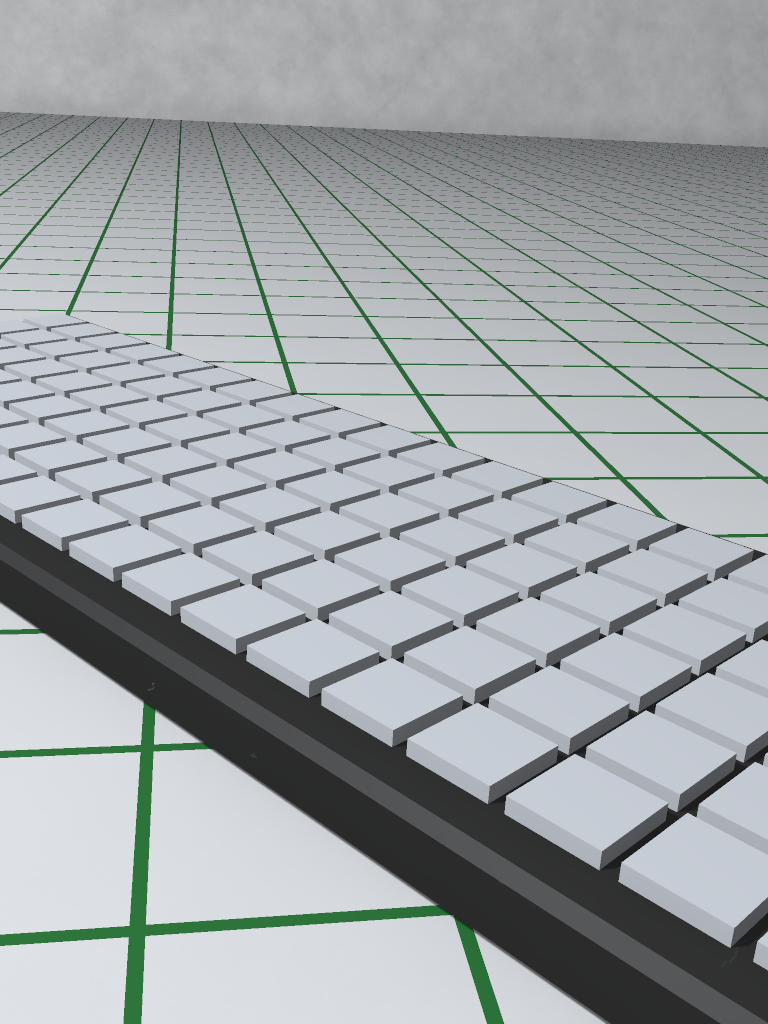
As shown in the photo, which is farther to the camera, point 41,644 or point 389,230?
point 389,230

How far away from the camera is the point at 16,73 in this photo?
189.9 cm

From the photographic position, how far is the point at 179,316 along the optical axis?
1.693 feet

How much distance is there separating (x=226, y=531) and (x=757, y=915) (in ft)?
0.446

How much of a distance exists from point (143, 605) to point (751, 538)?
0.542 ft

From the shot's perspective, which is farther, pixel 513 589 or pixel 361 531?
pixel 361 531

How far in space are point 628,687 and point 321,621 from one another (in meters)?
0.055

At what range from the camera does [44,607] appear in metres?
0.227

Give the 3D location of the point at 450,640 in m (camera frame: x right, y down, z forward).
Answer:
(0.012, 0.023, 0.202)

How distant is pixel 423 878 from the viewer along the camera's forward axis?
16.2 cm

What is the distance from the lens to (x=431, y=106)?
2.022 metres

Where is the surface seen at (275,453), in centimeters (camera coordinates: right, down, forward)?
(-2.7, -1.5, 29.2)

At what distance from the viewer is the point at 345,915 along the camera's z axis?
0.161 metres

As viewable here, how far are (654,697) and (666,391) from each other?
0.266 meters

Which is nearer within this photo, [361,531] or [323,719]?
[323,719]

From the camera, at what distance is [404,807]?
16.3cm

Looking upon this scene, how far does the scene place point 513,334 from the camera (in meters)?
0.518

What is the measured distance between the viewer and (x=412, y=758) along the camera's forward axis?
0.172m

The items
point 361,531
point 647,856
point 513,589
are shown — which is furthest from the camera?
point 361,531

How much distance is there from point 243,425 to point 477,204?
737 mm

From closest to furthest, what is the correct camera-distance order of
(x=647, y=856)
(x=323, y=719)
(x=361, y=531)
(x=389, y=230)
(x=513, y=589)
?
(x=647, y=856)
(x=323, y=719)
(x=513, y=589)
(x=361, y=531)
(x=389, y=230)

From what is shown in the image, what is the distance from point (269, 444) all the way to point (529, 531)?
0.082 metres

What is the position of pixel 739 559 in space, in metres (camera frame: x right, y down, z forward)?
(0.075, 0.010, 0.245)
